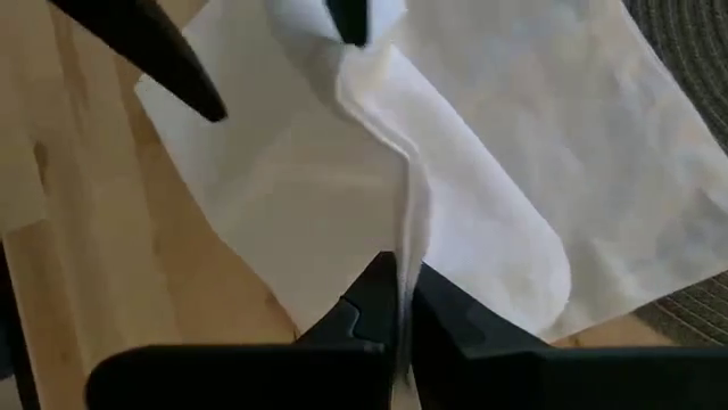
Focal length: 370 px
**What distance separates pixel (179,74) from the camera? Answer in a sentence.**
From the lens, pixel (179,74) is about 7.2 cm away.

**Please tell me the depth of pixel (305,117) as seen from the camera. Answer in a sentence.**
The range from the camera to pixel (305,117) is 19.6 cm.

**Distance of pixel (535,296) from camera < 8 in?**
Yes.

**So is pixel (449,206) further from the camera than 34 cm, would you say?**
No.

